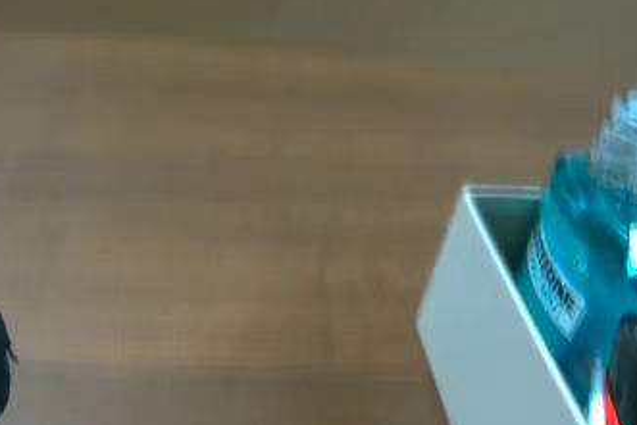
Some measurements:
1. How far forward of the tool tip is the blue mouthwash bottle, along the tool axis?
1. 13.4 cm 2. 7.6 cm
1
2. If the gripper were to line up with the blue mouthwash bottle, would it shift left or right?
1. left 2. right
2
